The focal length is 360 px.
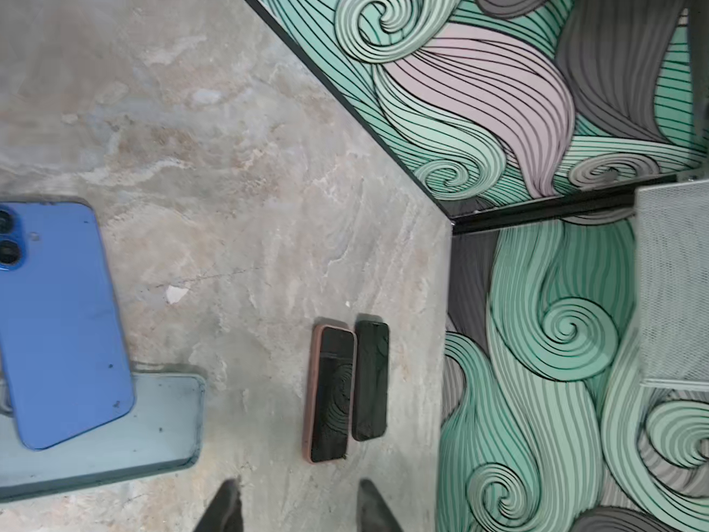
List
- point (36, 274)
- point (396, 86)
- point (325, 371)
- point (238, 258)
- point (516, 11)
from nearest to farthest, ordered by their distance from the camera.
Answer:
point (36, 274)
point (238, 258)
point (325, 371)
point (516, 11)
point (396, 86)

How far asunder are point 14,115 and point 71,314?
130 mm

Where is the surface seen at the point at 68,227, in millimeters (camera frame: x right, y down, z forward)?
(-200, -26, 227)

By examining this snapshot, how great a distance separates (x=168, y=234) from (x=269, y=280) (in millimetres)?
119

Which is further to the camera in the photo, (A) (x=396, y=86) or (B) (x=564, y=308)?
(B) (x=564, y=308)

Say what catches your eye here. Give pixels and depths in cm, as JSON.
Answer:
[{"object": "pink-edged phone", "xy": [330, 393], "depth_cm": 43.2}, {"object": "black phone", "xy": [370, 379], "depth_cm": 50.0}, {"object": "phone case", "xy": [133, 433], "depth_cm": 25.4}]

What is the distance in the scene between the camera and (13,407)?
0.603 feet

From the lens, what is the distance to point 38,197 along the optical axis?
0.729ft

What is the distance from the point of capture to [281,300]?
396mm

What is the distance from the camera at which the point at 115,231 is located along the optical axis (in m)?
0.26

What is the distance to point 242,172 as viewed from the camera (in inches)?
14.49

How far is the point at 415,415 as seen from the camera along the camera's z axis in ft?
2.02

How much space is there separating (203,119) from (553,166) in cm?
59.5

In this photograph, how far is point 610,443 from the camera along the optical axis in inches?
24.68

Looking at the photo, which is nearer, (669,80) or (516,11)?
(516,11)

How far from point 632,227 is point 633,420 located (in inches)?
11.59

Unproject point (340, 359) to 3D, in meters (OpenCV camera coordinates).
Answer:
(-0.021, 0.110, 0.452)

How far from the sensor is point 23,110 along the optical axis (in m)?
0.22
